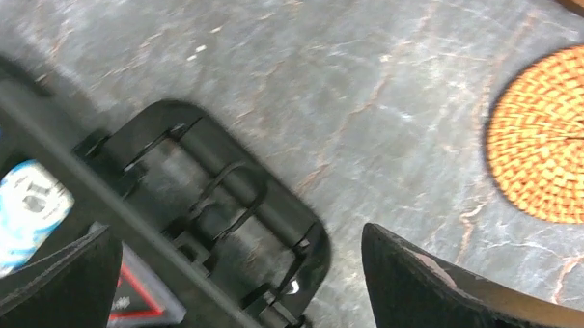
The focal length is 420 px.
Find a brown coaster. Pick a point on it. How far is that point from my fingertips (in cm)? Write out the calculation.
Where the fingertips would meet: at (239, 233), depth ≈ 14.9 cm
Brown coaster: at (567, 144), depth ≈ 22.4 cm
Ahead = object depth - fingertip depth = 22.4 - 14.9 = 7.5 cm
Right of the fingertips ≈ 17.7 cm
Down from the fingertips ≈ -3.9 cm
Distance = √(ahead² + right² + down²) = √(7.5² + 17.7² + (-3.9)²) = 19.6 cm
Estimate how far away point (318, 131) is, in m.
0.244
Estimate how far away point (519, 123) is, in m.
0.226
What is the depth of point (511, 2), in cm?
21.9
